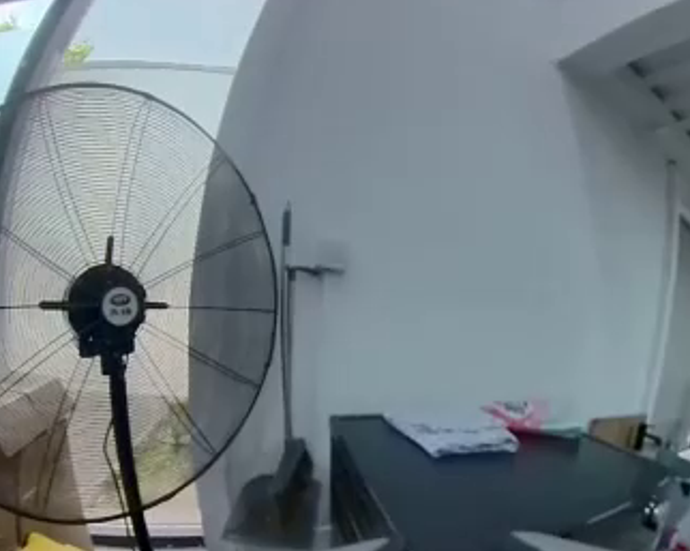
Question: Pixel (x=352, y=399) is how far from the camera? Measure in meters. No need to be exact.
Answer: Depth: 0.93 meters.

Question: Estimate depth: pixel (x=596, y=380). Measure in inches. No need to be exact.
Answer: Pixel (x=596, y=380) sits about 46 inches away.

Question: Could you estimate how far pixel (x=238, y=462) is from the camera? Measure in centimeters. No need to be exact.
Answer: The camera is 83 centimeters from pixel (x=238, y=462).

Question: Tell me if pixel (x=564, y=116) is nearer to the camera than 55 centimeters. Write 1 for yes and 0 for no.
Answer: 0

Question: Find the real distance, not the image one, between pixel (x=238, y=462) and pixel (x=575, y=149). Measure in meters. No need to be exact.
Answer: It's about 1.76 meters.

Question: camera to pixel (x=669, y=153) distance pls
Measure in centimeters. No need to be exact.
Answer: Looks like 143 centimeters.

